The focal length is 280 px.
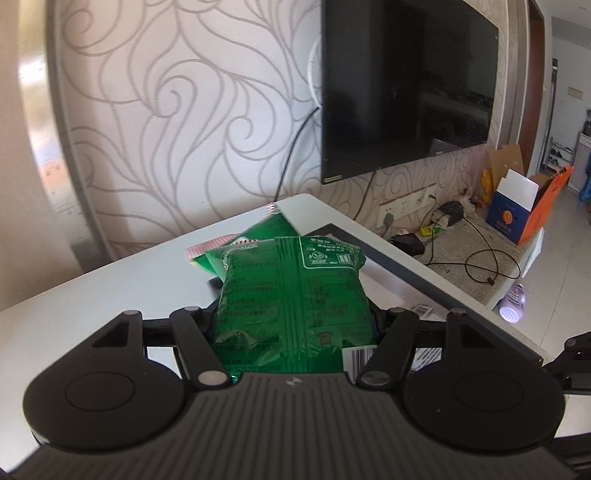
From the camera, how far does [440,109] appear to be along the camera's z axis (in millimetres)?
680

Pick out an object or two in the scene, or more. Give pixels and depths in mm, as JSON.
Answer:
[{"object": "wall", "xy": [185, 111], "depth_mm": 425}, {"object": "glossy green bag", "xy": [296, 295], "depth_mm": 104}]

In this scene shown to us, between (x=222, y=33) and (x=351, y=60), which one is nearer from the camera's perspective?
(x=222, y=33)

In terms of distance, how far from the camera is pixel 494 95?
0.843 m

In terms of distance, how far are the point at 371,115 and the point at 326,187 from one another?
0.221 metres

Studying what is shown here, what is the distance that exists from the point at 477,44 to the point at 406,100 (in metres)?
0.498

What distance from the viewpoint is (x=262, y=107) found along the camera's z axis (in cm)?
50.0

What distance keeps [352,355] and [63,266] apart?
1.687 ft

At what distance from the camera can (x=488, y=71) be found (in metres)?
0.746

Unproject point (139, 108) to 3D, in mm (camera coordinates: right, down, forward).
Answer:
(-262, -205, 376)

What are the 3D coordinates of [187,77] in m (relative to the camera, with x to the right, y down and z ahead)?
(-0.187, -0.263, 0.395)

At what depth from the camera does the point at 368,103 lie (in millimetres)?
527

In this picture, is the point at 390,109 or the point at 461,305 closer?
the point at 461,305

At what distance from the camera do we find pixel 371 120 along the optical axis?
0.555m

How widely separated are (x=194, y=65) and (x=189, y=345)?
1.547ft

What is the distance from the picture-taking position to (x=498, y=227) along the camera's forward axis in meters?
1.032

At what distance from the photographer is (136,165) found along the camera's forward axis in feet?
1.382

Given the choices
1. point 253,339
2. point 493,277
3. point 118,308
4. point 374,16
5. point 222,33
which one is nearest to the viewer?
point 253,339
